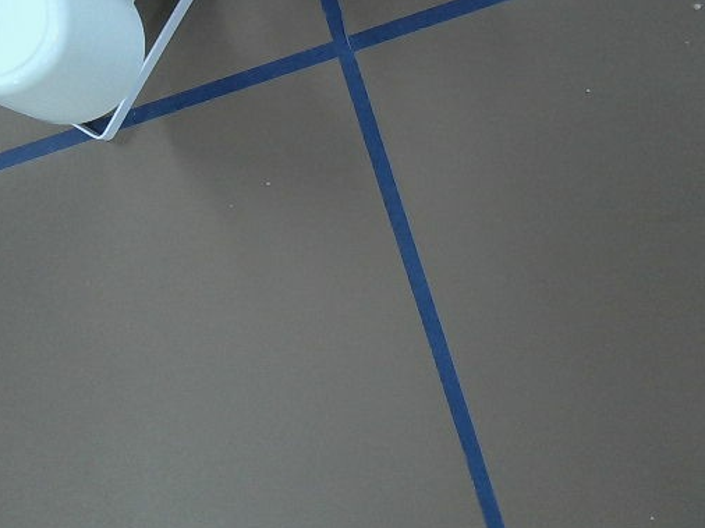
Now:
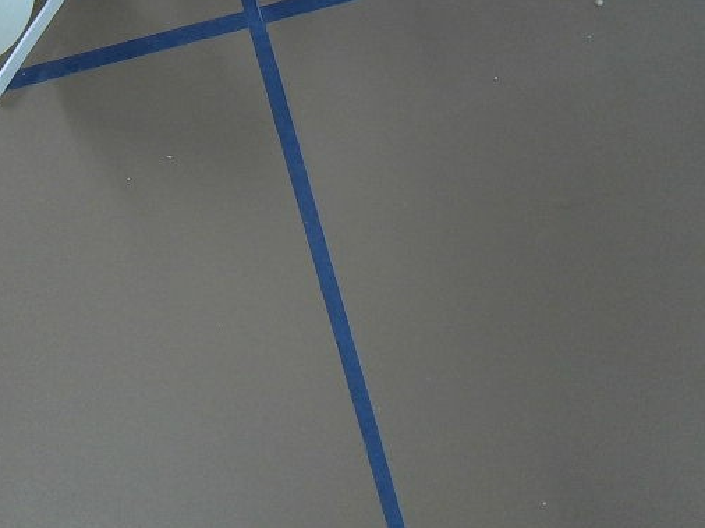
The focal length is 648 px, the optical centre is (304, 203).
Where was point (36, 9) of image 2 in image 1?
[145, 58]
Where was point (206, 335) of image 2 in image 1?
[308, 350]
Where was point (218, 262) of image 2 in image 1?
[316, 281]
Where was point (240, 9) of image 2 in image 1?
[329, 39]
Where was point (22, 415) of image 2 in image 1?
[145, 424]
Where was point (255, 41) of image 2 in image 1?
[345, 69]
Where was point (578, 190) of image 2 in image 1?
[681, 200]
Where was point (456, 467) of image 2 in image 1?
[559, 480]
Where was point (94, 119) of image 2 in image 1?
[198, 151]
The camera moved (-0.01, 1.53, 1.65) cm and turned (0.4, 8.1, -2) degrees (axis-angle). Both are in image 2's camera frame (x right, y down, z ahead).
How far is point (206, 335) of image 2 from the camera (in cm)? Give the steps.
Same point in image 1: (308, 350)
Lens distortion: small
With the camera's turn undone = (308, 350) rotated by (-0.4, -8.1, 2) degrees = (210, 355)
Shift in y = 355 - 335 = 20 px
Pixels from centre = 355 - 203 = 152 px
Depth = (focal length * move down - pixels from centre * move ahead) / shift = (648 * 1.53 - 152 * 1.65) / 20 = (991.44 - 250.8) / 20 = 740.64 / 20 = 37.0 cm
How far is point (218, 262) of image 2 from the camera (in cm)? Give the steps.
Same point in image 1: (316, 281)
Lens distortion: small
With the camera's turn undone = (316, 281) rotated by (-0.4, -8.1, 2) degrees = (221, 285)
Shift in y = 285 - 262 = 23 px
Pixels from centre = 285 - 203 = 82 px
Depth = (focal length * move down - pixels from centre * move ahead) / shift = (648 * 1.53 - 82 * 1.65) / 23 = (991.44 - 135.3) / 23 = 856.14 / 23 = 37.2 cm
